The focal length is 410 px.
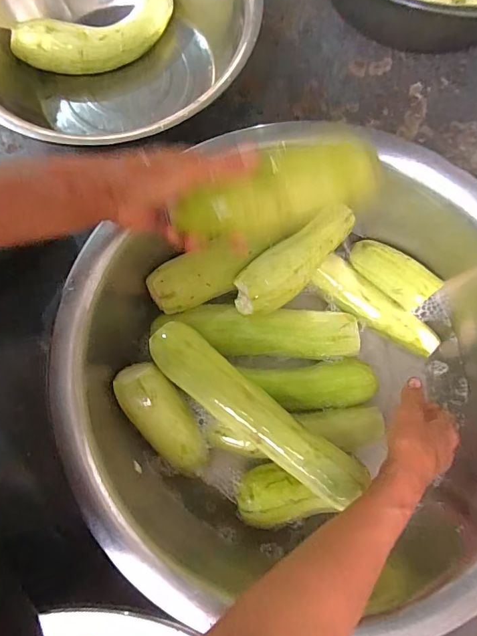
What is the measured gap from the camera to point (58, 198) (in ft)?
1.032

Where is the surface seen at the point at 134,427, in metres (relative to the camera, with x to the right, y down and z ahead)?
(-0.126, 0.133, 0.489)

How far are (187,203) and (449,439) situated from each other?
339 millimetres

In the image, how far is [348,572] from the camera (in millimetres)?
302

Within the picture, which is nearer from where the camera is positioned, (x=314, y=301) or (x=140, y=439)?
(x=140, y=439)

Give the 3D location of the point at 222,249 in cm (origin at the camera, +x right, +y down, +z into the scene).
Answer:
(-2.0, -8.5, 50.7)

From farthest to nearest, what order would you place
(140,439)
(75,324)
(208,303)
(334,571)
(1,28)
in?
(1,28) > (208,303) > (140,439) > (75,324) > (334,571)

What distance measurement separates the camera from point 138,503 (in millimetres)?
432

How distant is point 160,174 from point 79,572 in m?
0.453

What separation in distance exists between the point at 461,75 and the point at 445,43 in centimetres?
7.3

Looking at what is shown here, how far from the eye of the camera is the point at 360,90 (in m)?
0.664

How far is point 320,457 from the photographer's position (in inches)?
17.04

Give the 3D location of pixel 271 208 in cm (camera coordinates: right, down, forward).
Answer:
(2.7, -8.9, 33.9)

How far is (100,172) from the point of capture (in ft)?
1.033

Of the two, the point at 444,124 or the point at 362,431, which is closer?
the point at 362,431

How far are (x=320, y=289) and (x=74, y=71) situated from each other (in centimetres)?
49.6

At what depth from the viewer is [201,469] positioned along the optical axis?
491mm

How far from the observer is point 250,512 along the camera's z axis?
1.526 feet

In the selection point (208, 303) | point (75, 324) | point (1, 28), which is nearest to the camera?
point (75, 324)

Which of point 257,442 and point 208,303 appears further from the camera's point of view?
point 208,303

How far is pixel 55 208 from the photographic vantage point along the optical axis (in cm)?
31.7

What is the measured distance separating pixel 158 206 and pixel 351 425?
0.346 metres
